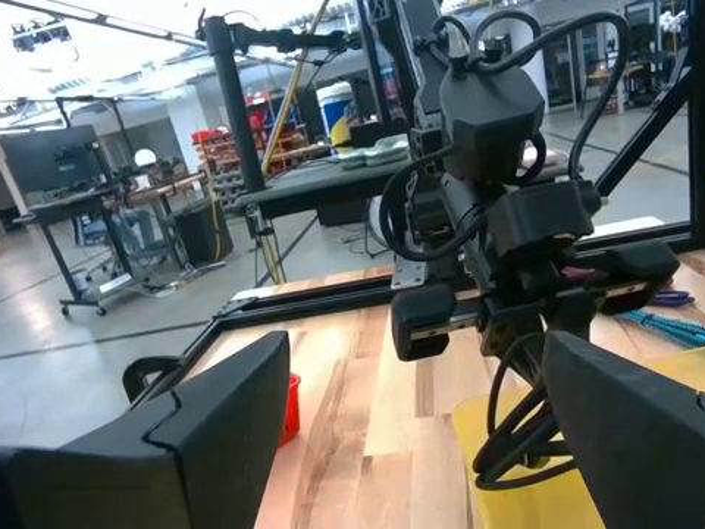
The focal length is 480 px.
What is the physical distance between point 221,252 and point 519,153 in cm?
405.9

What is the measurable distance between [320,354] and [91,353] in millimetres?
2987

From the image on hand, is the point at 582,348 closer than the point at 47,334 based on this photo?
Yes

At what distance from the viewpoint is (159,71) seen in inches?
175.02

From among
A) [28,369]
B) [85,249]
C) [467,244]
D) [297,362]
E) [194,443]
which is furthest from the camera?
[85,249]

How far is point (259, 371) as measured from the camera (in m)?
0.085

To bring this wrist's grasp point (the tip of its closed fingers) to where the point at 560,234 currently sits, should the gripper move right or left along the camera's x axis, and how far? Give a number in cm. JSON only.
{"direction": "right", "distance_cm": 10.2}

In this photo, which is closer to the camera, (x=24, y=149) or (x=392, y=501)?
(x=392, y=501)

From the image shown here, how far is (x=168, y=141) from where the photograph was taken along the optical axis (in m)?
4.587

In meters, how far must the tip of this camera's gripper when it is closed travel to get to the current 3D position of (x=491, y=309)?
0.198

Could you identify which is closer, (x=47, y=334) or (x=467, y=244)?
(x=467, y=244)

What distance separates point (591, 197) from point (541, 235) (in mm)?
40

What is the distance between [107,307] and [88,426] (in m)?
1.900

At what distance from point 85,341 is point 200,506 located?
3.741m

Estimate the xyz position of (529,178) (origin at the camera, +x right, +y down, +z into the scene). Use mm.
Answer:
(123, -60, 325)

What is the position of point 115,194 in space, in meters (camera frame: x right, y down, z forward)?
(-1.790, -0.527, 3.679)

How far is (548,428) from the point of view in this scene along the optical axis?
24.8cm

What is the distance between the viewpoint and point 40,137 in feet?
11.354

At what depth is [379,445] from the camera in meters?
0.418

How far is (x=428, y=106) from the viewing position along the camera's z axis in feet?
1.319

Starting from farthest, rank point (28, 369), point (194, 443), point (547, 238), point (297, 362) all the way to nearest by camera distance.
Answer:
point (28, 369) > point (297, 362) > point (547, 238) > point (194, 443)

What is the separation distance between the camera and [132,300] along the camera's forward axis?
3.937 meters

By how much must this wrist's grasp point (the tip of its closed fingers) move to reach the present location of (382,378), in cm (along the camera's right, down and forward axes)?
(1.8, 10.4, 41.0)

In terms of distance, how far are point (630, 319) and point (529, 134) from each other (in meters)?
0.311

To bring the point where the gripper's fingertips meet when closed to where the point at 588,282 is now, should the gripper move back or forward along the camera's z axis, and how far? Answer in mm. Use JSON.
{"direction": "forward", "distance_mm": 189}

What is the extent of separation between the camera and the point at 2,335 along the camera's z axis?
3866 mm

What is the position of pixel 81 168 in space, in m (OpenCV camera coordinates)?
(-1.998, -0.711, 3.601)
